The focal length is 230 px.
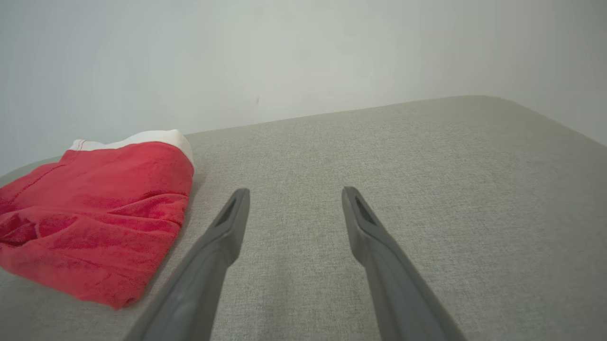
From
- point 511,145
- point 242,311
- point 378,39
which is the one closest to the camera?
point 242,311

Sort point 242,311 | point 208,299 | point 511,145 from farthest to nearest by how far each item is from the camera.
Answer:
point 511,145, point 242,311, point 208,299

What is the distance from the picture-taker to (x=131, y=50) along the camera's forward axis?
50.9 cm

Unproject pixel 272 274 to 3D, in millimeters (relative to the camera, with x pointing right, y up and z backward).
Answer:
(-24, -65, -174)

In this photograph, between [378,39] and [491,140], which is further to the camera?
[378,39]

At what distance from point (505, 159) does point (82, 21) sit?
32.03 inches

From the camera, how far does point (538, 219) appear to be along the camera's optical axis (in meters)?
0.17

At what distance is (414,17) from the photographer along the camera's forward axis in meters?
0.47

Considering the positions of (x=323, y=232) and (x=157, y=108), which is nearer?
(x=323, y=232)

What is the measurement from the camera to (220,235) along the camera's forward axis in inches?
3.28

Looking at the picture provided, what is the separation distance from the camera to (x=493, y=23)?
46.8cm

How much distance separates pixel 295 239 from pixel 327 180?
81mm

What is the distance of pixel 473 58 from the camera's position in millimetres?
509

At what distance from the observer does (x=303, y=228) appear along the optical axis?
0.20 metres

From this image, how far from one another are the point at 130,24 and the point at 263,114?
0.34m

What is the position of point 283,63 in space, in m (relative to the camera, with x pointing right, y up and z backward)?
(-0.048, 0.288, -0.527)

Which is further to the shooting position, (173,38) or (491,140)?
(173,38)

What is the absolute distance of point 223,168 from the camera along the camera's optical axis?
294 mm

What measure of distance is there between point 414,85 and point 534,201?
1.474 feet

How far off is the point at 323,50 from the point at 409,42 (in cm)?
19.1

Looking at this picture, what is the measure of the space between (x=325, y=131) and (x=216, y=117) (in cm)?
37.7

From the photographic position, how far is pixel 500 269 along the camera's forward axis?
0.15m

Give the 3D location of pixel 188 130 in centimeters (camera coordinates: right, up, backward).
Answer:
(-31.2, 15.6, -61.7)
